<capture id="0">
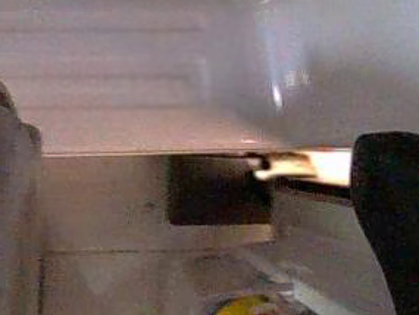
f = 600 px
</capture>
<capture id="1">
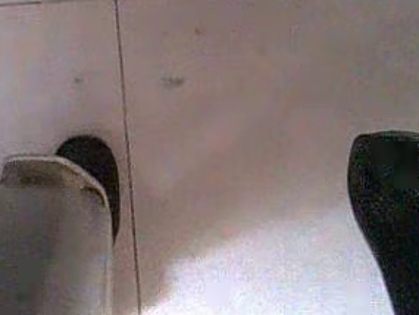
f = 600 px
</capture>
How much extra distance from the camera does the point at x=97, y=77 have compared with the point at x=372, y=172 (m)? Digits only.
0.491
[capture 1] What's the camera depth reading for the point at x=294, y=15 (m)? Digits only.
0.626
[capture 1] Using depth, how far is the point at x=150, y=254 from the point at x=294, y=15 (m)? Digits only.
0.287
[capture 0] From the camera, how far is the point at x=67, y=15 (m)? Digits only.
0.408
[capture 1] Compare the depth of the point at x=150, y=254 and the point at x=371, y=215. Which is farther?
point at x=150, y=254
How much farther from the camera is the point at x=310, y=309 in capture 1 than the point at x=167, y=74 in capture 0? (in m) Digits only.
0.231
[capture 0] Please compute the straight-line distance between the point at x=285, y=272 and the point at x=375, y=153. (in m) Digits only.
0.362
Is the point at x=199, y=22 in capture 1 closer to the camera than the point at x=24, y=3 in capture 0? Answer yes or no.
No
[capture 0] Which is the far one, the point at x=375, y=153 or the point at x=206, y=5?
point at x=206, y=5
